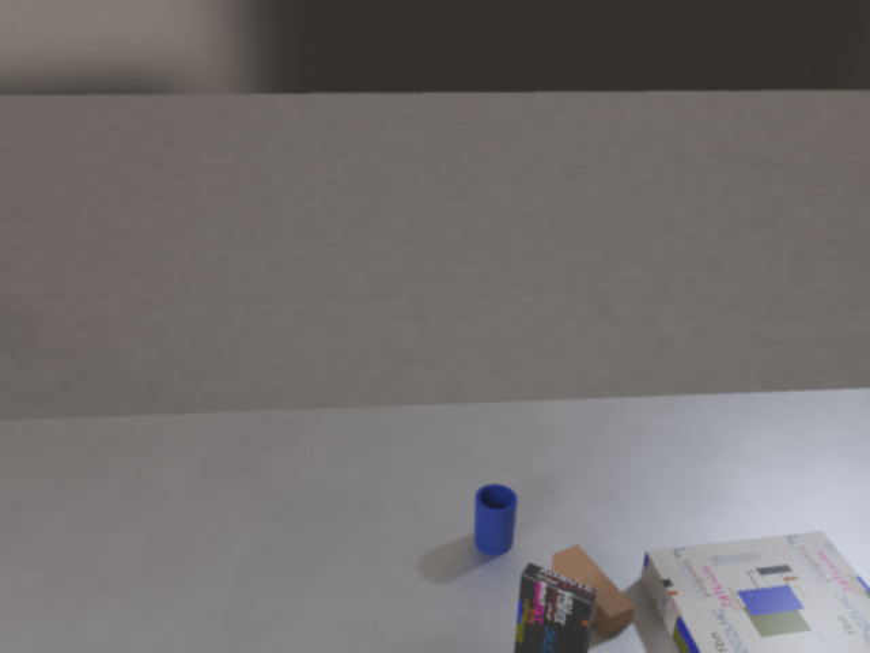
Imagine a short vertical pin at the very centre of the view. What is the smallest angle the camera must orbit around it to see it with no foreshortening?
Around 29°
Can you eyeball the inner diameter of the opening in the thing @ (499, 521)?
Around 1 in
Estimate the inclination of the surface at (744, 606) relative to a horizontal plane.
Around 0°
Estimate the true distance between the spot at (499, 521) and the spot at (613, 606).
Around 4 in
